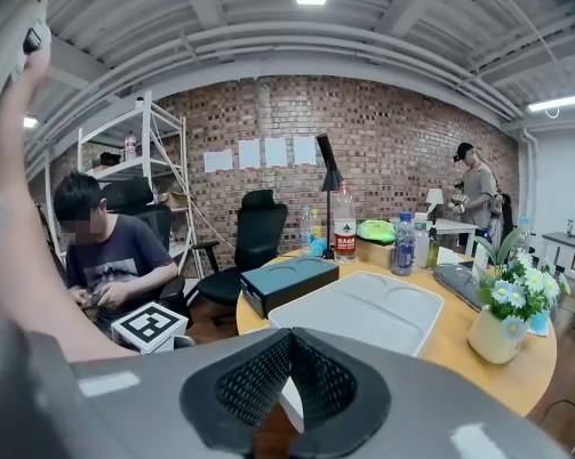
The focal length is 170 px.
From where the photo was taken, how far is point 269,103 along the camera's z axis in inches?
60.57

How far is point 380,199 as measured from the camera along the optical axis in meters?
1.71

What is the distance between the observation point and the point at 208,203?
170.8 centimetres

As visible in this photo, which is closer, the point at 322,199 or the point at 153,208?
the point at 153,208

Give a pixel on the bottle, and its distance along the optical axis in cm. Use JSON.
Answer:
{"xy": [345, 227], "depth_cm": 61.2}

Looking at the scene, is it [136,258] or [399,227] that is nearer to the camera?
[399,227]

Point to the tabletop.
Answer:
[452, 346]

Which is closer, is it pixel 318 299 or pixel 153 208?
pixel 318 299

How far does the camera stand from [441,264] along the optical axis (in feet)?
1.48

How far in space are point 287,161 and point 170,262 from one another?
136.1 cm

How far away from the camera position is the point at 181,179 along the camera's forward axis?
4.927 feet

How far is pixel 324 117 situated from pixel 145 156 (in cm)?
160.0

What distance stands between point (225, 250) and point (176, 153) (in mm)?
1172

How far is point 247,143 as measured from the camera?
161.0 cm

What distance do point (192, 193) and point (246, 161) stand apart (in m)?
0.65

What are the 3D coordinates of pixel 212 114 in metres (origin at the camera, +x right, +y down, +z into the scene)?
(-0.769, -1.189, 1.545)

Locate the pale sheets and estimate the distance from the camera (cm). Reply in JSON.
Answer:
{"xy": [277, 152], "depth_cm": 163.1}

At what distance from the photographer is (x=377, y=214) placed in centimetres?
173.9

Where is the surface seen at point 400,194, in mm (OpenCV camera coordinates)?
(1243, -407, 1697)

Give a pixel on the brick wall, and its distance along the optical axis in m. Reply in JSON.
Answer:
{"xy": [404, 127], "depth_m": 1.554}

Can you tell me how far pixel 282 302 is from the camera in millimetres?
367
